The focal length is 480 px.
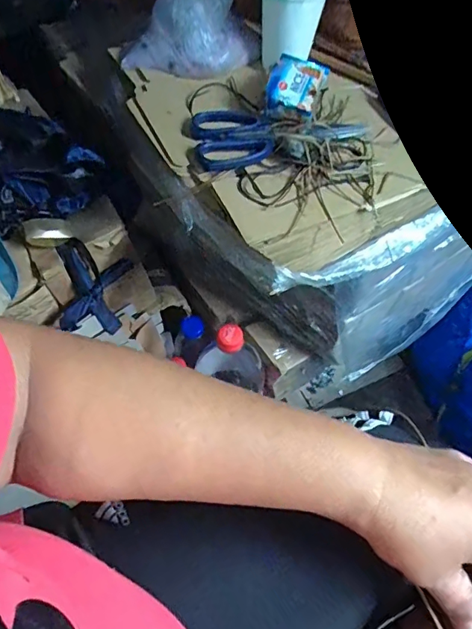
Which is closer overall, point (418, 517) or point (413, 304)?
point (418, 517)

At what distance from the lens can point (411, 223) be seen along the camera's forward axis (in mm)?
478

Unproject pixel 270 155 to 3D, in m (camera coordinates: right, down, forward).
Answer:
(0.033, -0.154, 0.467)

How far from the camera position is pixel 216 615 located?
1.038 feet

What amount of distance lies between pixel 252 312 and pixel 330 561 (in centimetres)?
37.2

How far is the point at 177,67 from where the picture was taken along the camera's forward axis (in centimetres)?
52.8

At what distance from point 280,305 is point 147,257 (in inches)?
7.50

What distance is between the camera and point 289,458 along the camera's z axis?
25.2cm

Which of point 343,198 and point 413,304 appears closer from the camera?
point 343,198

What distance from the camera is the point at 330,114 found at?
1.697 ft

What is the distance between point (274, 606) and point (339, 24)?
577 millimetres

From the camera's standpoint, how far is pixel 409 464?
270mm

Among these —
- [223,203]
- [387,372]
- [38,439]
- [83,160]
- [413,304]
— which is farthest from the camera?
[387,372]

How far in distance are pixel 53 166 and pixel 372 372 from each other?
2.041 ft

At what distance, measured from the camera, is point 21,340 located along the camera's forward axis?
234mm

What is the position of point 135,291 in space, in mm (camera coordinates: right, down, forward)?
(-134, -31, 631)

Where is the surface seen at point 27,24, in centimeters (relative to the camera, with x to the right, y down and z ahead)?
(-29.5, -40.8, 67.1)

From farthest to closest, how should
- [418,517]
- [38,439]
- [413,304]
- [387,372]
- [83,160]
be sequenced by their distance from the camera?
1. [387,372]
2. [413,304]
3. [83,160]
4. [418,517]
5. [38,439]

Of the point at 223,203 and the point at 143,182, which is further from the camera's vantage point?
the point at 143,182

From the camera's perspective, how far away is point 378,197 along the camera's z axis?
0.45 metres

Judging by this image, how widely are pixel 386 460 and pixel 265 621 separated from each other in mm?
147

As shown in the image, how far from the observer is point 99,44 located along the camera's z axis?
0.57 metres

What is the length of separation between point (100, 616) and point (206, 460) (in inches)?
3.22
